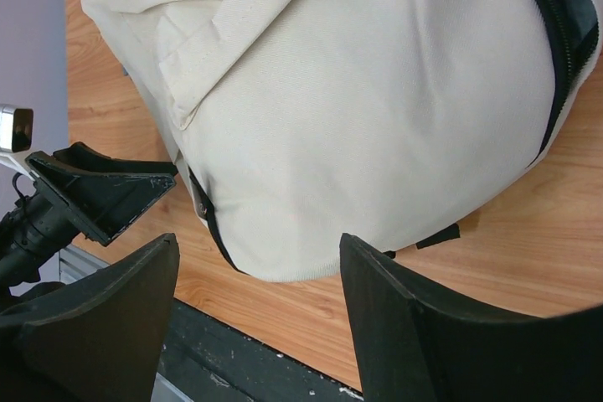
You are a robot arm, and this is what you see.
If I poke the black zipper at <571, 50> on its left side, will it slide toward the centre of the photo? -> no
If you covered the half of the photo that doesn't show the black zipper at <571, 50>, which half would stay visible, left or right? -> right
